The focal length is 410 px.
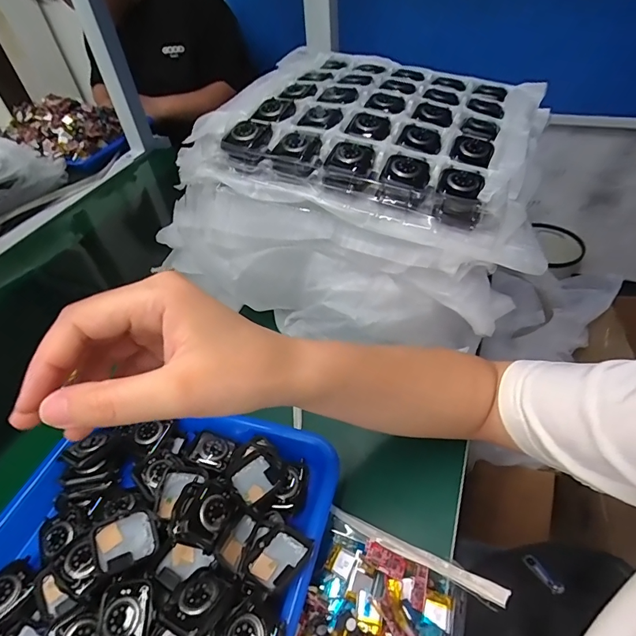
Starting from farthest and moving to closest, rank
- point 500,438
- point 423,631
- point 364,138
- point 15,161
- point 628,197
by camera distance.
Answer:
point 628,197, point 15,161, point 364,138, point 500,438, point 423,631

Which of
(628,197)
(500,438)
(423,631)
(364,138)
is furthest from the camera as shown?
(628,197)

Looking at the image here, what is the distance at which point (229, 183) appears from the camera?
0.36 meters

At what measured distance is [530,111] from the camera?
0.40 m

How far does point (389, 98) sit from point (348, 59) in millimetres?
115

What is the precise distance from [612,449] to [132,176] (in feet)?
2.98

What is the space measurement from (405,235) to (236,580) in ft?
0.92

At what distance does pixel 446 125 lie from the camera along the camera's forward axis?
375 millimetres

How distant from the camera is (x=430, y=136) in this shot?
1.180 ft

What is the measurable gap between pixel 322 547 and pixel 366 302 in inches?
8.08

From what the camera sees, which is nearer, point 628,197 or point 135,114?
point 135,114

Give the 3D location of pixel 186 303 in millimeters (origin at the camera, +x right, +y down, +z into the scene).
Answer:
(-60, -7, 186)

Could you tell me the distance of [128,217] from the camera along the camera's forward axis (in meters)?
1.12

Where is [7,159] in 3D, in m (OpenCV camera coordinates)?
(-0.506, -0.259, 0.665)

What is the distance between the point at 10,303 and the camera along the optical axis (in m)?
1.59

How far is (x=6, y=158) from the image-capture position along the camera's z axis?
0.67 metres

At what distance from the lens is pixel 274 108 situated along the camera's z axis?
1.291 feet

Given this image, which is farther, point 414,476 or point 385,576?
point 414,476

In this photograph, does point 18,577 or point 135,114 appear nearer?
point 18,577

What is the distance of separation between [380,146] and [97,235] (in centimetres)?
151.8

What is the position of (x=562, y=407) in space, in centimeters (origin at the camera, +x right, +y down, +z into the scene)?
(16.0, 5.9, 26.8)

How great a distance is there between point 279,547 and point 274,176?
0.29 meters

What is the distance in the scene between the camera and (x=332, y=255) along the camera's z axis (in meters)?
0.37
